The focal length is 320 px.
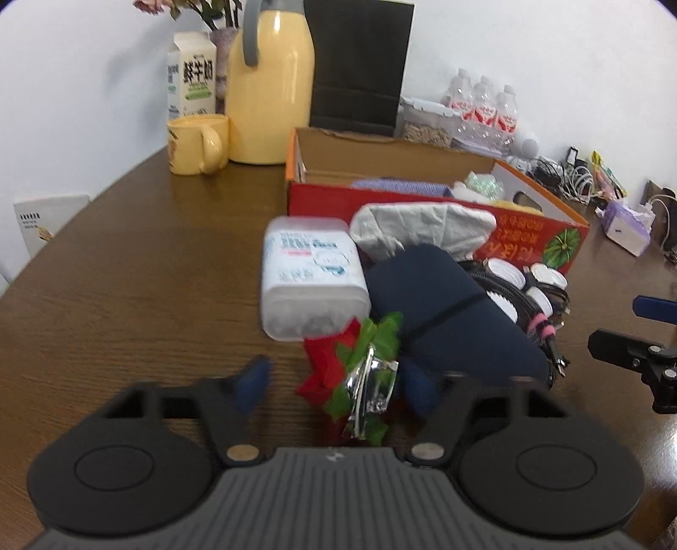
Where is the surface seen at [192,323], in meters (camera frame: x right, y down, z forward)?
(-0.096, 0.027, 0.195)

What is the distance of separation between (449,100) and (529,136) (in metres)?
0.23

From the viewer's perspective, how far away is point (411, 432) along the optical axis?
0.15m

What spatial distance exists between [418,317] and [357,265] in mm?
50

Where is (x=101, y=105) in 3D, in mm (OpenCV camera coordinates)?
(-604, -457, 544)

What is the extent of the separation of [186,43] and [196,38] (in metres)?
0.03

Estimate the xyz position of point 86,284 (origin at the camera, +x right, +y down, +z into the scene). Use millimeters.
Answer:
(-212, 1, 206)

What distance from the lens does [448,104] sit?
0.59 meters

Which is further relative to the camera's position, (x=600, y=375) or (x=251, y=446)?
(x=600, y=375)

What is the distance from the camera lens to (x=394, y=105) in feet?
1.74

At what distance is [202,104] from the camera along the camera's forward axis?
46.3 centimetres

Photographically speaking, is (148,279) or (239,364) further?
(148,279)

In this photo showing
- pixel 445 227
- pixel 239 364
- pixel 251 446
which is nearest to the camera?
pixel 251 446

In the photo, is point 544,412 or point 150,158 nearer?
point 544,412

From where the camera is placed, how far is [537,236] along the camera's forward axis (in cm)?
26.4

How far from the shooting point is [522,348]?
5.78 inches

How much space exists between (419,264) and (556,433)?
0.16 m

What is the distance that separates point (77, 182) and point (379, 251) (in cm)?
94.3

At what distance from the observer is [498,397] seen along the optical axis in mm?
80

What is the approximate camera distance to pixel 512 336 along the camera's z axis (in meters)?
0.15

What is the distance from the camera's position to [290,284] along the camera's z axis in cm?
17.4

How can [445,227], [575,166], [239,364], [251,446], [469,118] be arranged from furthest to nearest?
[575,166] > [469,118] > [445,227] > [239,364] > [251,446]

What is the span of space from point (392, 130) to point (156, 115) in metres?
0.55
